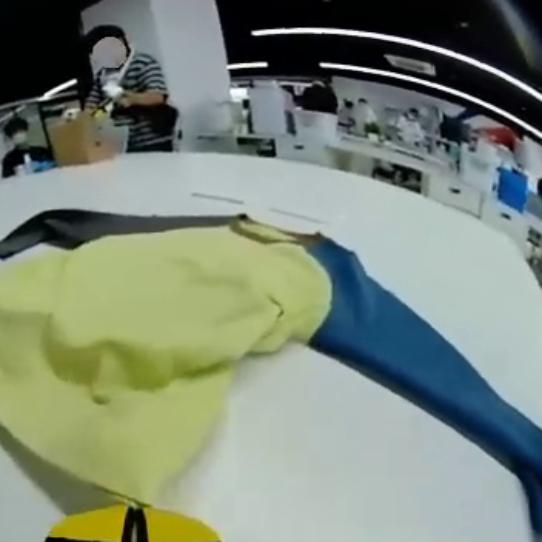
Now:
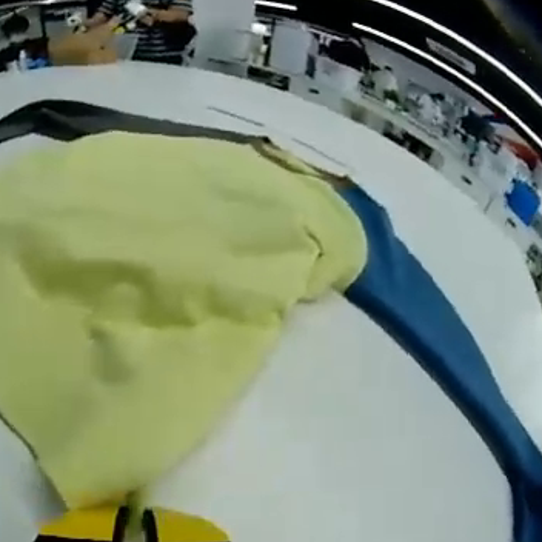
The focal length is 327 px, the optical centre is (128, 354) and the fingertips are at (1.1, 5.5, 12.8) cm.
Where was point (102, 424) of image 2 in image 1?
[101, 465]
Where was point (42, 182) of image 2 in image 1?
[50, 284]
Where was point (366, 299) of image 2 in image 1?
[329, 343]
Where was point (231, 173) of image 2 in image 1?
[208, 256]
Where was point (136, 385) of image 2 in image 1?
[121, 440]
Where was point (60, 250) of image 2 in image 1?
[65, 337]
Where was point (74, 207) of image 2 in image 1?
[76, 305]
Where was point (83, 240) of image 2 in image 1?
[84, 330]
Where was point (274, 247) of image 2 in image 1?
[240, 314]
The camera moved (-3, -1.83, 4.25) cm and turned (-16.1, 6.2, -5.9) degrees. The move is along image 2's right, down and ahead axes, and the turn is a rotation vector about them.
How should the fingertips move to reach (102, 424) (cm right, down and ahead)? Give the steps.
Match in image 1: (101, 465)
Lens distortion: too large to triangulate
Depth by eye: about 13.6 cm
Right of the camera = (x - centre x) * depth / focal length = (102 - 128) * 13.6 / 327 = -1.1 cm
Down from the camera = (y - centre y) * depth / focal length = (424 - 354) * 13.6 / 327 = 2.9 cm
From the fingertips = (right, down, depth) - fingertips = (-1.1, 2.9, 13.6) - (1.1, 5.5, 12.8) = (-2.2, -2.6, 0.8) cm
If I closed now, would that point be between the fingertips? no
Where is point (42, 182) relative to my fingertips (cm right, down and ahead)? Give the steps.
Match in image 1: (50, 284)
Lens distortion: too large to triangulate
Depth by eye: about 24.7 cm
Right of the camera: about -7.5 cm
Down from the camera: about -14.9 cm
From the fingertips = (right, down, depth) - fingertips = (-7.5, -14.9, 24.7) - (1.1, 5.5, 12.8) = (-8.6, -20.4, 11.9) cm
If I closed now, would that point be between the fingertips? no
